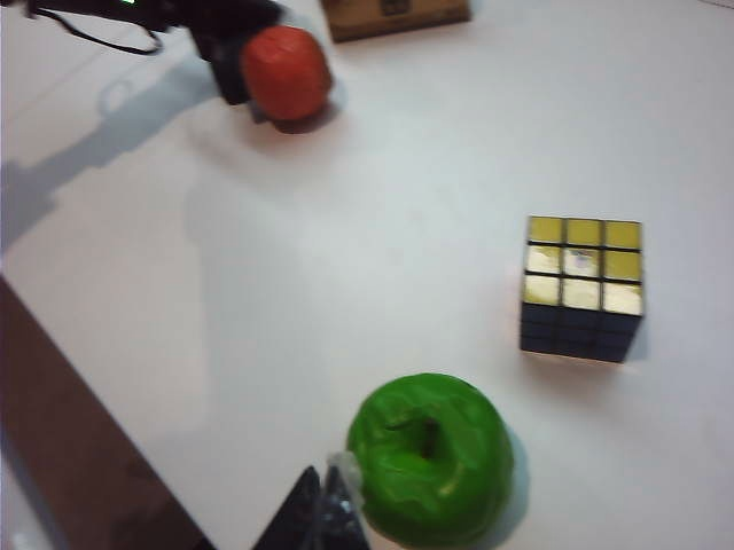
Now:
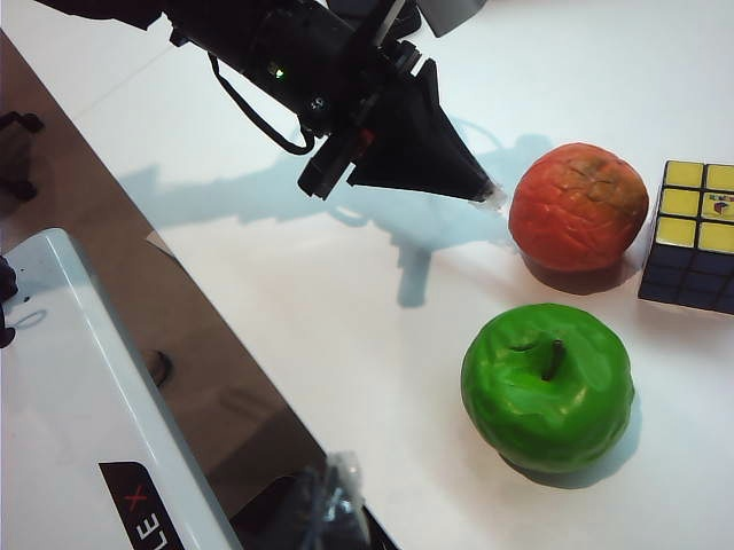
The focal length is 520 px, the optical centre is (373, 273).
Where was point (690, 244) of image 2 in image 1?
[556, 302]
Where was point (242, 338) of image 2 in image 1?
[122, 426]
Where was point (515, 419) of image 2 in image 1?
[394, 507]
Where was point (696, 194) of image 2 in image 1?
[558, 250]
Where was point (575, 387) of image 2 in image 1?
[450, 467]
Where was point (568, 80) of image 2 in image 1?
[446, 132]
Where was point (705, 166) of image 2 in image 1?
[566, 221]
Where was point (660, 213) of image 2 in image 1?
[526, 271]
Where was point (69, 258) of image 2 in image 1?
out of view
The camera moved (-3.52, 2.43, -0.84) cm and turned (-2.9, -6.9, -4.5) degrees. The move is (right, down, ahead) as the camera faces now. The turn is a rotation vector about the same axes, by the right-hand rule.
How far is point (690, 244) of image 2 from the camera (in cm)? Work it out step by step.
Same point in image 1: (556, 302)
Lens distortion: small
Corrected for the turn = (556, 302) rotated by (2.9, 6.9, 4.5) degrees = (627, 294)
Disparity in x = 627 - 690 = -63 px
Pixels from centre = 627 - 373 = 254 px
Depth = (focal length * move right - pixels from centre * move ahead) / disparity = (520 * (-3.52) - 254 * (-0.84)) / (-63) = (-1830.4 - (-213.36)) / (-63) = -1617.04 / (-63) = 25.7 cm
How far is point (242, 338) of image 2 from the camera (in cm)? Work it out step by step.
Same point in image 1: (122, 426)
Lens distortion: small
Corrected for the turn = (122, 426) rotated by (2.9, 6.9, 4.5) degrees = (188, 375)
Disparity in x = 188 - 242 = -54 px
Pixels from centre = 188 - 373 = -185 px
Depth = (focal length * move right - pixels from centre * move ahead) / disparity = (520 * (-3.52) - (-185) * (-0.84)) / (-54) = (-1830.4 - 155.4) / (-54) = -1985.8 / (-54) = 36.8 cm
